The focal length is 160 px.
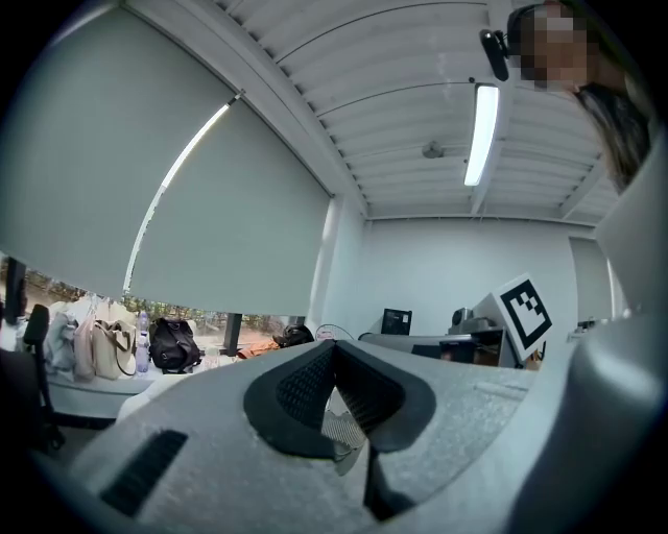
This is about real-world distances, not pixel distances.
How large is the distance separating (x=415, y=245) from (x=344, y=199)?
1469 millimetres

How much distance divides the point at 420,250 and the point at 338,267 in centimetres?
149.0

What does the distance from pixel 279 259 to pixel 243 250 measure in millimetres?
400

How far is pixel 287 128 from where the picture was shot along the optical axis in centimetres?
133.2

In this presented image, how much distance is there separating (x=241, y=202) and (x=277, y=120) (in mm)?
972

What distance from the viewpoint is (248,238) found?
122.1cm

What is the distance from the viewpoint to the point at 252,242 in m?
1.250

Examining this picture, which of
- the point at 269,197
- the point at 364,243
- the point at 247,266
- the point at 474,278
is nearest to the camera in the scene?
the point at 247,266

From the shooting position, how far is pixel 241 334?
4.749 ft

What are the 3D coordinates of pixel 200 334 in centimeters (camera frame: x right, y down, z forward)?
(-124.3, 67.2, 113.2)

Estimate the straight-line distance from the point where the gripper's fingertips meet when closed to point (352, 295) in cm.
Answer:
263.2

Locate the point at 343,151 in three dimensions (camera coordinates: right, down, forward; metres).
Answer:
(0.132, -1.508, 1.878)

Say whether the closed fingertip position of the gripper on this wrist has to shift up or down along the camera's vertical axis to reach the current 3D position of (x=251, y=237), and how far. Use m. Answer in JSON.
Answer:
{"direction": "up", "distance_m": 0.268}

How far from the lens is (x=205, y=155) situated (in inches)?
31.68

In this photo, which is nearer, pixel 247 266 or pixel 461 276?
pixel 247 266

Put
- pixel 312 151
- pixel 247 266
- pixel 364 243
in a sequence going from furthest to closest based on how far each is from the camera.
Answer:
pixel 364 243 > pixel 312 151 > pixel 247 266

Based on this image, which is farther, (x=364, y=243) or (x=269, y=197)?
(x=364, y=243)

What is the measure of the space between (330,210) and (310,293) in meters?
1.268

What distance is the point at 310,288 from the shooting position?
199.9 cm

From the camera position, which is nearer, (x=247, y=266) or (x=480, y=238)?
(x=247, y=266)

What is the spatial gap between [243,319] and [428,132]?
9.664 ft

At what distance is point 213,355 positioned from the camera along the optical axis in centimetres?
80.3

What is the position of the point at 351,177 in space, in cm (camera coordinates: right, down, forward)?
(26.1, -130.2, 223.6)

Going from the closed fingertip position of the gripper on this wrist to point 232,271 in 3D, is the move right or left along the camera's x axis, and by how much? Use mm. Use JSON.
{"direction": "left", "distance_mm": 802}

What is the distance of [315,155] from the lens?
1.717 m

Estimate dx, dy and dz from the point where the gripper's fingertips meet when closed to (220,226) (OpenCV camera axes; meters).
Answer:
(-0.844, -0.317, 0.890)

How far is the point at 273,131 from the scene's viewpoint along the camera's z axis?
1.295 meters
